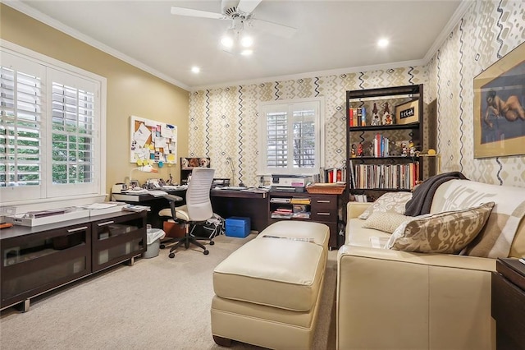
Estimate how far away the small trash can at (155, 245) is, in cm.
294.5
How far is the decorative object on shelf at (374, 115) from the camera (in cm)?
343.8
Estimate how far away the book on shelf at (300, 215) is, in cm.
348.7
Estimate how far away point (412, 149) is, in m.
3.196
